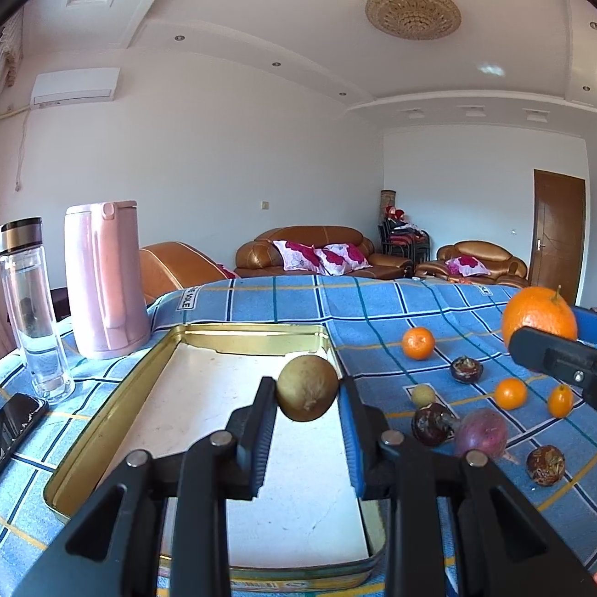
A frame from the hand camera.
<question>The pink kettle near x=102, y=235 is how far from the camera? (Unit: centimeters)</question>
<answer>I'd estimate 25.5 cm.</answer>
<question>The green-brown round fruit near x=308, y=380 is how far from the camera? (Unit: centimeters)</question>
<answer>I'd estimate 10.8 cm.</answer>
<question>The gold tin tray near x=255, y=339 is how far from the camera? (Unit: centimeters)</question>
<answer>I'd estimate 35.0 cm.</answer>
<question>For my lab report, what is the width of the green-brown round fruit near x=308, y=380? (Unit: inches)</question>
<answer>About 0.9 in, judging by the image.</answer>
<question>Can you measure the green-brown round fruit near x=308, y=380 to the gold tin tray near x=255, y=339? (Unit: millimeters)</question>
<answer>Just about 251 mm.</answer>
